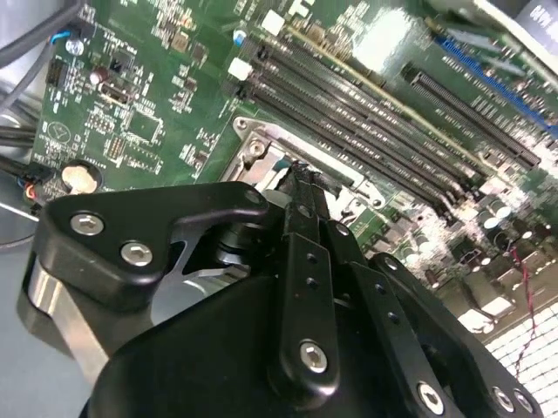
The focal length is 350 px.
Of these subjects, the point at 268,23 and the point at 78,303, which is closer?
the point at 78,303

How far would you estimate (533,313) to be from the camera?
0.691 feet

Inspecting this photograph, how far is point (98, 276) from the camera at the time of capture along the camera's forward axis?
6.5 centimetres

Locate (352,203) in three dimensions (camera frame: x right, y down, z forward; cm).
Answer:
(4.5, -0.2, 20.6)

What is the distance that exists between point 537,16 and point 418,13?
70 millimetres

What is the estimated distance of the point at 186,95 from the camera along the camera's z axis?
178 millimetres

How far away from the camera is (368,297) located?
0.284 feet

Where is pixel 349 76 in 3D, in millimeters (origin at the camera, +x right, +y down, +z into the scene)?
(35, -64, 168)

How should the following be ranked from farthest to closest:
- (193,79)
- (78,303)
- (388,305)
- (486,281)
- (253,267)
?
(486,281)
(193,79)
(253,267)
(388,305)
(78,303)

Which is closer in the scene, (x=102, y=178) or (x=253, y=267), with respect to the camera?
(x=253, y=267)

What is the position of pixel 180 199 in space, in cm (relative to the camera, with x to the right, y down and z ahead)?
(-2.6, -0.2, 9.2)

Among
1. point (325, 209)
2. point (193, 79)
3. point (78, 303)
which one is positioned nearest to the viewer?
point (78, 303)

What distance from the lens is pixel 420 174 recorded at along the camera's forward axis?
0.197 m

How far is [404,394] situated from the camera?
0.063m

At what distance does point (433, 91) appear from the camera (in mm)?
164

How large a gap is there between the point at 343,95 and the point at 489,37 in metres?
0.078

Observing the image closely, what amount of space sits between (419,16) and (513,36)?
0.069 meters

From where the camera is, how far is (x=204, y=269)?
0.342 ft

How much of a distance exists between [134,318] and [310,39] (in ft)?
0.472

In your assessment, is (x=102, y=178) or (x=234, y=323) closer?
(x=234, y=323)

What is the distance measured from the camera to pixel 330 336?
6.9 centimetres

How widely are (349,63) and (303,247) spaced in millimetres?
112

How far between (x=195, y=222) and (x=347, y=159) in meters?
0.125
